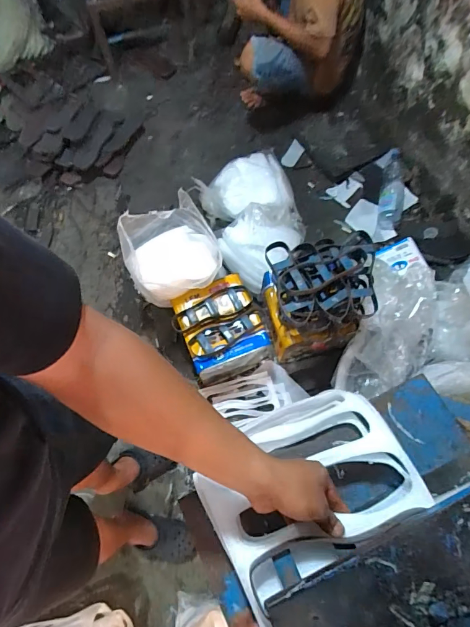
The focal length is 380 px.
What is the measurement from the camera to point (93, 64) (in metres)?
1.907

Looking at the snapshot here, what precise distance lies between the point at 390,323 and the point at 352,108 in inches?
39.37

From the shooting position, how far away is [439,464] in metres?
0.516

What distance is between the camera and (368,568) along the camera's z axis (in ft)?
1.209

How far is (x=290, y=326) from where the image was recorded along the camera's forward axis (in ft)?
3.744

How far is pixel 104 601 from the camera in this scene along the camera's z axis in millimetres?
1038

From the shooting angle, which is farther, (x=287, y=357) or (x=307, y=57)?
(x=307, y=57)

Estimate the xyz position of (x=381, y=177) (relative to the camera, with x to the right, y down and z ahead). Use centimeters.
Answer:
(57.0, -52.6, 151.9)

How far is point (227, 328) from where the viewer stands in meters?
1.132

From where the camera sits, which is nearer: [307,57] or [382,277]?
[382,277]

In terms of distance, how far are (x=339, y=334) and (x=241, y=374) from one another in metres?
0.360

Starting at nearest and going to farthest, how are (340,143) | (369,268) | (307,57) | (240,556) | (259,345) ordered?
1. (240,556)
2. (369,268)
3. (259,345)
4. (307,57)
5. (340,143)

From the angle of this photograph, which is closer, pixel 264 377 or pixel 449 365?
pixel 449 365

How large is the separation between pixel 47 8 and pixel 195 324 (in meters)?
2.135

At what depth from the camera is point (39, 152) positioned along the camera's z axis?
1.629 metres

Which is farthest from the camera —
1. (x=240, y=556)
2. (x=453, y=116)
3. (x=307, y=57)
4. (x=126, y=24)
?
(x=126, y=24)

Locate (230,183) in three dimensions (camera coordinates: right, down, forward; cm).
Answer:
(-2.1, -49.8, 148.1)

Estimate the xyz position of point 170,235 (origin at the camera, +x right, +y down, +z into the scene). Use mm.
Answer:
(-199, -238, 1161)

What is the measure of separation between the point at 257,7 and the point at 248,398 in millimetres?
1404

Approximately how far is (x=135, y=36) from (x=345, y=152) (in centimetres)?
122.6

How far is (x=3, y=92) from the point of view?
72.38 inches

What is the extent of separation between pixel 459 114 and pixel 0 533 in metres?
1.524

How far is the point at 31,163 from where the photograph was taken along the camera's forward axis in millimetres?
1606
